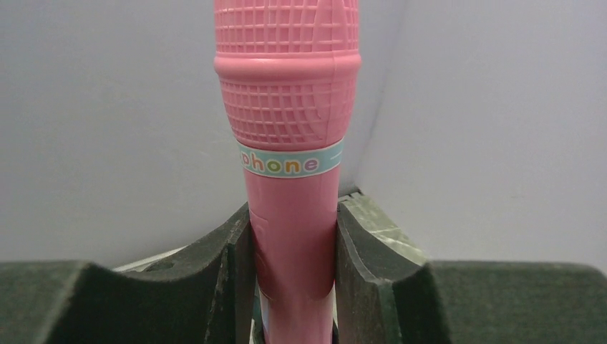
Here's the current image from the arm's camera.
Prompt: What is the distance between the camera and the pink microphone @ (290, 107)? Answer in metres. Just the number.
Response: 0.086

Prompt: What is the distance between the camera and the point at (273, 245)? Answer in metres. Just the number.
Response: 0.112

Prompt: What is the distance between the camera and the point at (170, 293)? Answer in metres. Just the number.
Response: 0.056

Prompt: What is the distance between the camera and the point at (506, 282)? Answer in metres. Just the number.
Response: 0.032

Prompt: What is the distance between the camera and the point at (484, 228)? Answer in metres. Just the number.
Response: 0.507

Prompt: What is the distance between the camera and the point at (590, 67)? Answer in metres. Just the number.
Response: 0.353

